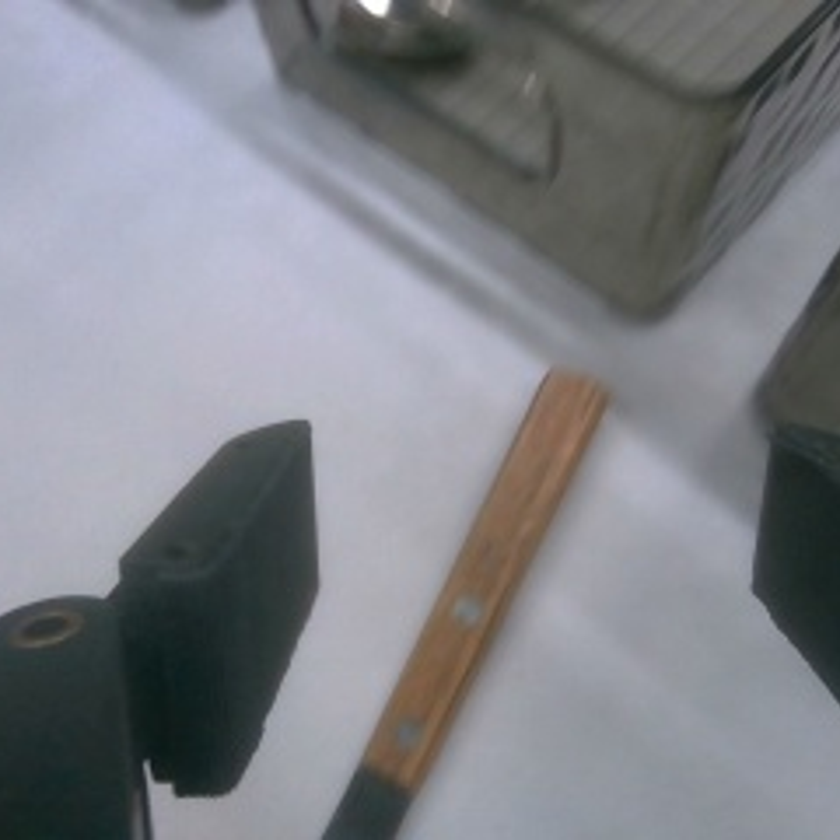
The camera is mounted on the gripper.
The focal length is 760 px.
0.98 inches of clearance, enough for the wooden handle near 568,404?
yep
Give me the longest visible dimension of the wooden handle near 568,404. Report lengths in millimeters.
close to 97 millimeters
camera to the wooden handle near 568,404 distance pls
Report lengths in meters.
Depth: 0.18 meters.
